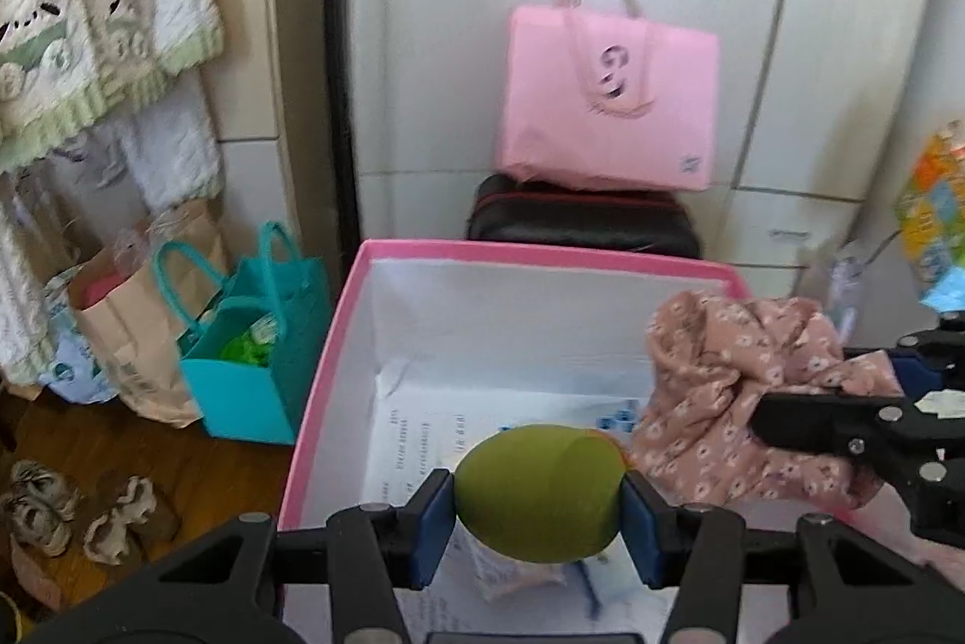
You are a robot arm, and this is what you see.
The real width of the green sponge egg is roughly 42 millimeters.
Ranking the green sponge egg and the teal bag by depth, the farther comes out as the teal bag.
